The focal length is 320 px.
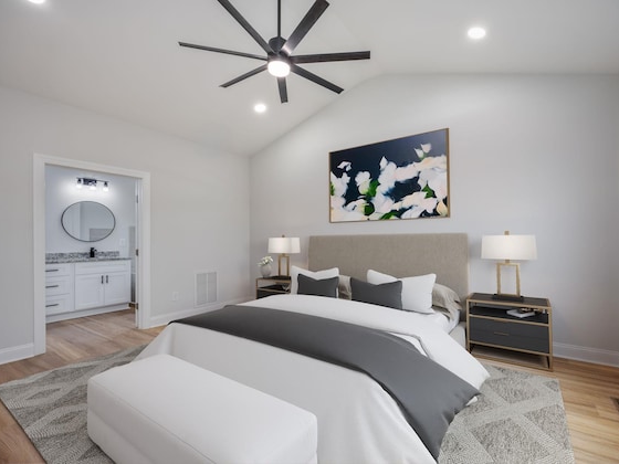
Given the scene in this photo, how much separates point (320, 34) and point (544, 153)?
2.55 meters

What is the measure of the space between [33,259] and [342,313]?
10.7 feet

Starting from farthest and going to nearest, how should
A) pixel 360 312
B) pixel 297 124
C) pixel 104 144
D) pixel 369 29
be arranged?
pixel 297 124
pixel 104 144
pixel 369 29
pixel 360 312

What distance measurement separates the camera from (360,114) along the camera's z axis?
4.27 metres

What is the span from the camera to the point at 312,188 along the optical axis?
474 cm

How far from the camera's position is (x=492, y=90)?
128 inches

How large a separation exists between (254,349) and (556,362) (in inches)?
111

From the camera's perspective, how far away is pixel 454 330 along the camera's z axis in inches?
117

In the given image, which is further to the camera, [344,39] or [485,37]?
[344,39]

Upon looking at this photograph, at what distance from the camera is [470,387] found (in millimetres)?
1820

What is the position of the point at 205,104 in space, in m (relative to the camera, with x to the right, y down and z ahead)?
(-1.30, -1.61, 4.06)

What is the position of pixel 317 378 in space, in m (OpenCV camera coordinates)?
(0.05, 0.76, 1.64)

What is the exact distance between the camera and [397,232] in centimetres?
390

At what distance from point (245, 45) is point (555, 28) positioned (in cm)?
272

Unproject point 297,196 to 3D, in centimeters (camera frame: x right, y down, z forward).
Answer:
(-17, -55, 491)

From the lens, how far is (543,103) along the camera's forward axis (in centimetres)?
299

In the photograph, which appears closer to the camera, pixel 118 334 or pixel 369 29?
pixel 369 29

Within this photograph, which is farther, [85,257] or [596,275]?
[85,257]

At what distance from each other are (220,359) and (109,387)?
23.0 inches

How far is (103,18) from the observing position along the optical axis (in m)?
2.72

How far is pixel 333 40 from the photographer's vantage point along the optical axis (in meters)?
3.35

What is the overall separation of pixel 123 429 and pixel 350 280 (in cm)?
237

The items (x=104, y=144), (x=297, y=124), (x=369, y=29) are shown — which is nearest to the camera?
(x=369, y=29)
